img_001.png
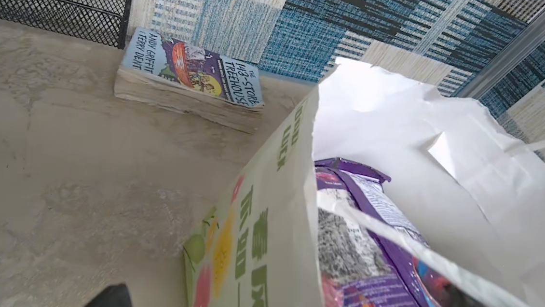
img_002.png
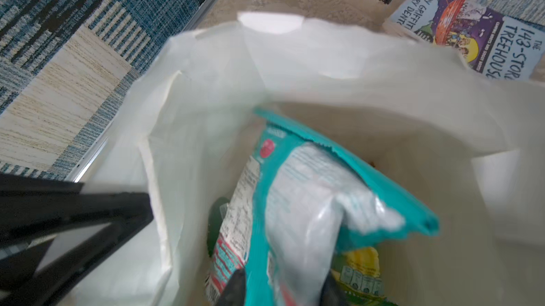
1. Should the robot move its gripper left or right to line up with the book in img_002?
right
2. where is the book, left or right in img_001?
left
